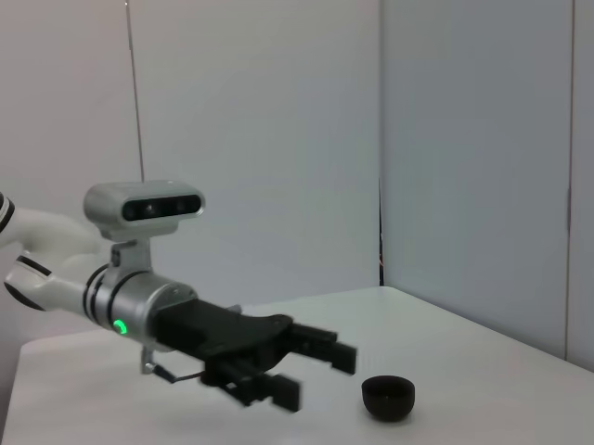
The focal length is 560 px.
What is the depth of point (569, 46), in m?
0.62
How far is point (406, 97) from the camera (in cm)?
89.9
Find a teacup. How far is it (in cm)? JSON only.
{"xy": [389, 398], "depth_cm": 51.0}
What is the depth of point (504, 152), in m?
0.72
